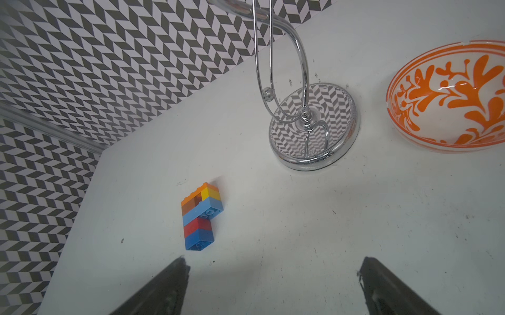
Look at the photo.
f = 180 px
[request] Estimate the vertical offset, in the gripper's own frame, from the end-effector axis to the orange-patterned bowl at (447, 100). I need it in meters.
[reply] The gripper should go 0.061 m up.
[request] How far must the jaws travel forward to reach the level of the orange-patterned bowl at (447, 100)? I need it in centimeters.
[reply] Approx. 14.6 cm.
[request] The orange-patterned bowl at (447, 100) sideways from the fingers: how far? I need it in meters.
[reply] It comes to 0.199 m right.
